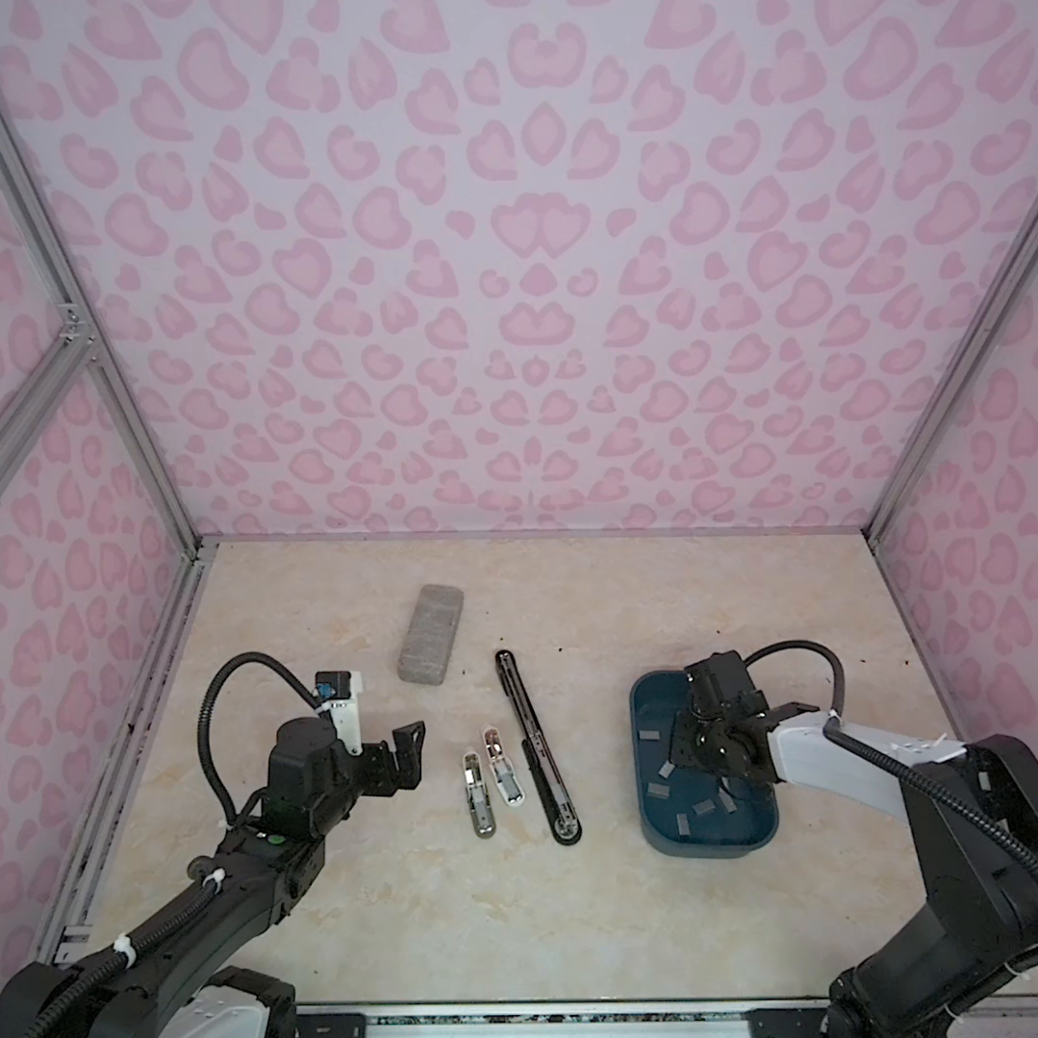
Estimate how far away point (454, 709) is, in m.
1.022
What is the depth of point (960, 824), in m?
0.475
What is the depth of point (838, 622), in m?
1.122
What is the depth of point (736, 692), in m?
0.767
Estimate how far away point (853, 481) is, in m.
1.200
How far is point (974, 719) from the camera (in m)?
1.044
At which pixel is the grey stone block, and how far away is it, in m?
(426, 648), 1.050 m
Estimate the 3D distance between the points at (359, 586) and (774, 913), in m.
0.753
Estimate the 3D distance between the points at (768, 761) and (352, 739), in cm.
42.3
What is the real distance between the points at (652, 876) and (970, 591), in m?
0.637
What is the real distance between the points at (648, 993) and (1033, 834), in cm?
44.5
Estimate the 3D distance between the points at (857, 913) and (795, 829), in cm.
11.0
